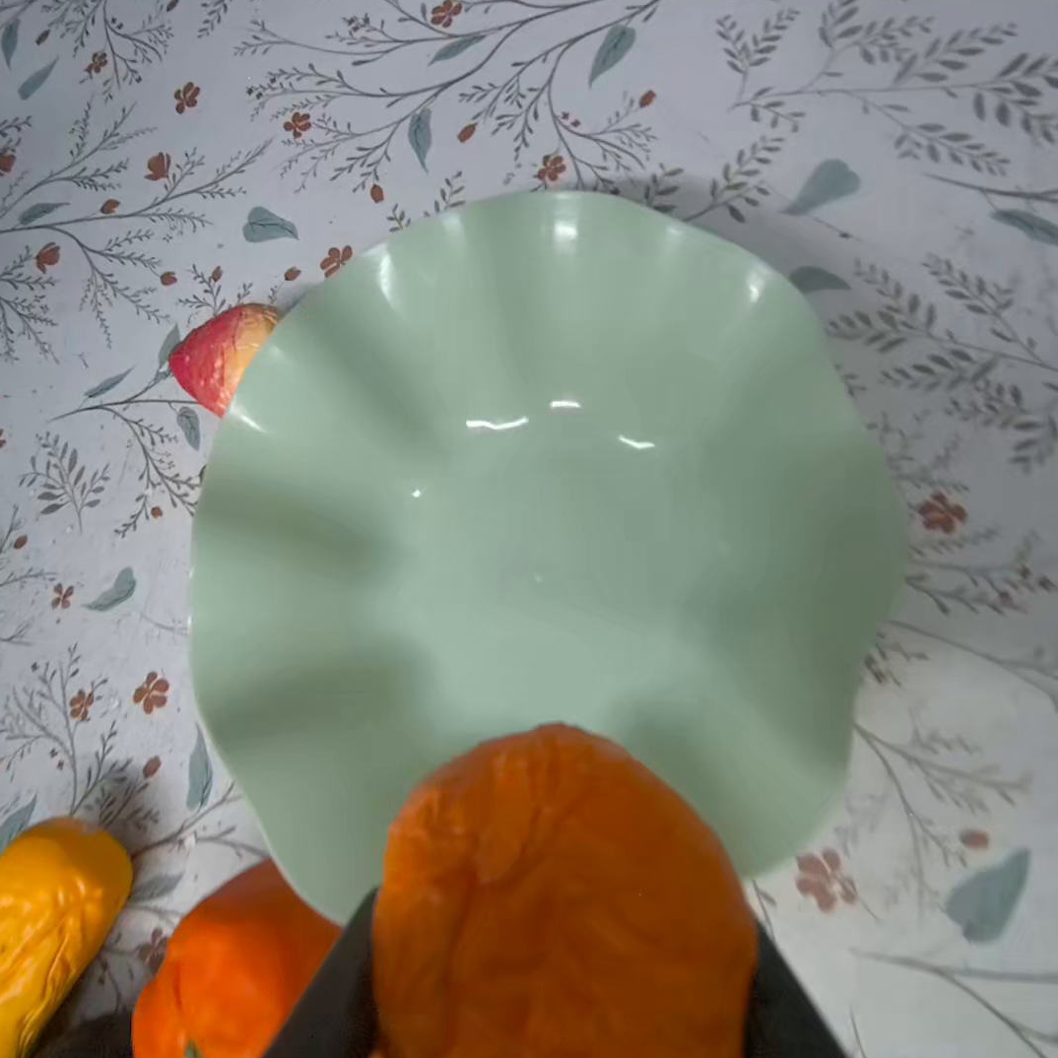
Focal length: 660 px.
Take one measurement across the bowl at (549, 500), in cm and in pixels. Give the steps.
Actual span: about 22.3 cm
Edges: (191, 584), (899, 504)
Span in pixels = sqrt((899 - 191)^2 + (584 - 504)^2) = 713 px
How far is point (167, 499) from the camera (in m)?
0.306
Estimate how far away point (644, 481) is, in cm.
25.6
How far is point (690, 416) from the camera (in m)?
0.241
